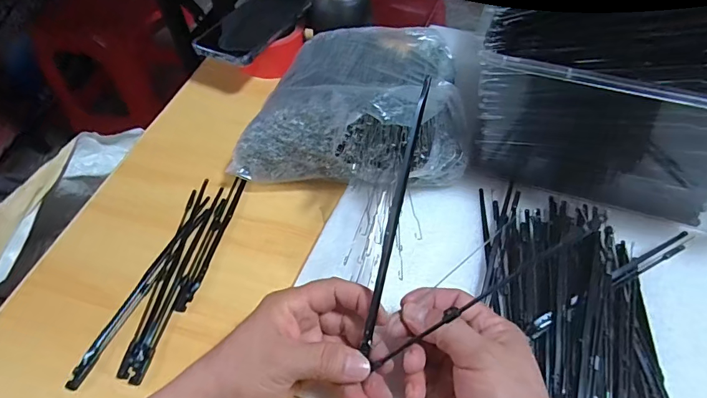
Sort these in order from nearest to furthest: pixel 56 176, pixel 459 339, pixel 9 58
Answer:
pixel 459 339
pixel 56 176
pixel 9 58

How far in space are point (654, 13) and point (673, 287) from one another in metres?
0.219

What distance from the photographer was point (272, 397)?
252 millimetres

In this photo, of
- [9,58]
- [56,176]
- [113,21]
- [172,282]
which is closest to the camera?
[172,282]

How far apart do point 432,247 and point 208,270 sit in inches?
7.90

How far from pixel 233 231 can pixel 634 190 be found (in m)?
0.387

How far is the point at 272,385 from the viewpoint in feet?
0.825

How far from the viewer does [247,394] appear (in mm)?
249

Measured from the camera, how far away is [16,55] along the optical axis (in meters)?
1.444

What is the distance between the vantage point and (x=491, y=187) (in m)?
0.410

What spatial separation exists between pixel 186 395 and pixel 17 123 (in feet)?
5.924

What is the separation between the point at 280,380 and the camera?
252 mm

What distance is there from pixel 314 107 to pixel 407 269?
166 mm

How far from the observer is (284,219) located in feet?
1.338

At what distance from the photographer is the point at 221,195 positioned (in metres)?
0.426

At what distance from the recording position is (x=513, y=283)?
342 millimetres

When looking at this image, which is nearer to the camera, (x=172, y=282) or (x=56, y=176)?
(x=172, y=282)

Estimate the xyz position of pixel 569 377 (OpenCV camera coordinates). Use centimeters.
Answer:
(14.3, 11.8, 27.7)

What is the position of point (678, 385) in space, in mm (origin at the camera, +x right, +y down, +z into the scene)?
(230, 132, 296)

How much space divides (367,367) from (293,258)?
0.144 metres

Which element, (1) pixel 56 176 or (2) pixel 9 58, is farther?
(2) pixel 9 58

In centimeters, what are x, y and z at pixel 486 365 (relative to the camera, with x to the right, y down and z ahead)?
(7.4, 9.3, 23.4)

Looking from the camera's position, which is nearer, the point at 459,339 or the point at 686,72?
the point at 459,339
